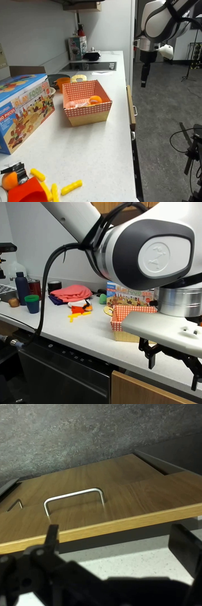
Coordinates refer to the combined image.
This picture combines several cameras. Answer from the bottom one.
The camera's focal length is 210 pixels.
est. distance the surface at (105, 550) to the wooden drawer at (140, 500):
101 mm
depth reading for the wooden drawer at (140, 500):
337 mm
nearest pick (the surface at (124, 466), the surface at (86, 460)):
The surface at (124, 466)
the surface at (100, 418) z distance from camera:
998 mm
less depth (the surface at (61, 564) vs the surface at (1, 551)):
The surface at (61, 564)
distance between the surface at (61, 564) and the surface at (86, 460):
1014 mm
